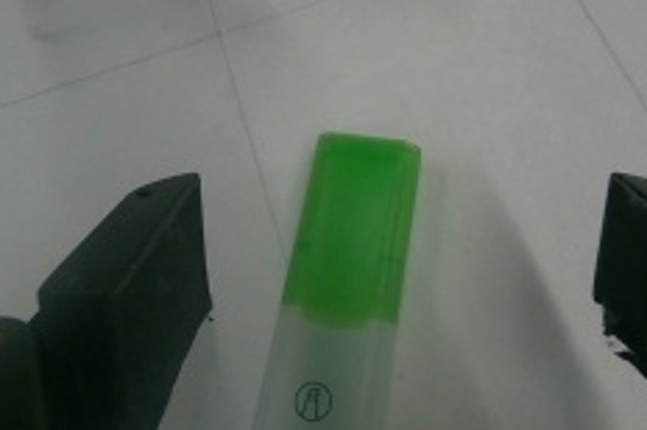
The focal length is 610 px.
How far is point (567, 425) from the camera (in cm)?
11.8
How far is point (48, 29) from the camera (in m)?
0.17
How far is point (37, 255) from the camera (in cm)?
14.4
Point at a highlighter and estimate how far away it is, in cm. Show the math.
Location: (352, 263)
Edges: (281, 320), (394, 336)
Apparent size = √((394 − 281)² + (336 − 320)²) = 114 px
True size ≈ 2.2 cm
Depth = focal length × true size ÷ apparent size = 610 × 2.2 ÷ 114 = 11.8 cm
